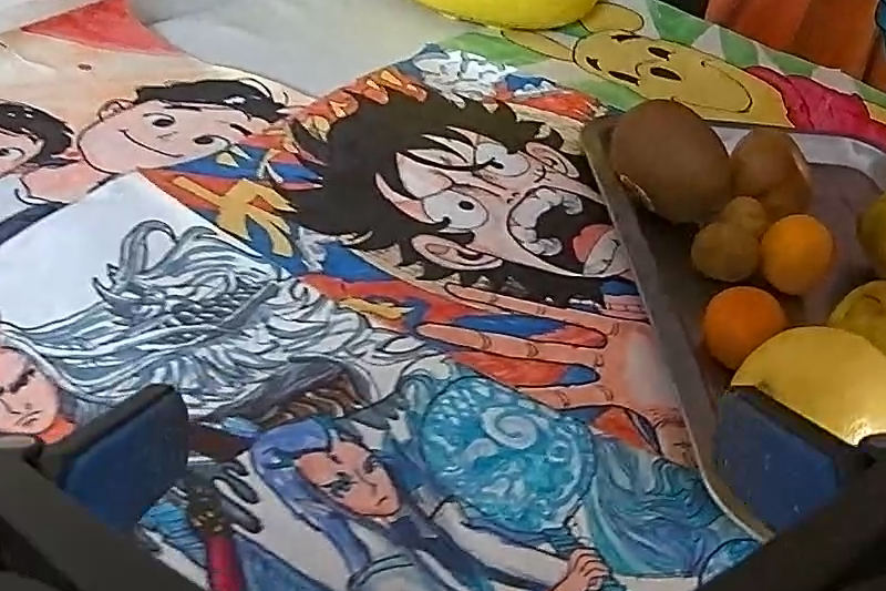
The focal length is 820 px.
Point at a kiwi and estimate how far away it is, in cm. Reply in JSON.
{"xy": [667, 151], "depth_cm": 36.7}
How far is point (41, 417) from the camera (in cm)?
20.7
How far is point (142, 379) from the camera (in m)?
0.231
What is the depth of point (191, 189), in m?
0.323
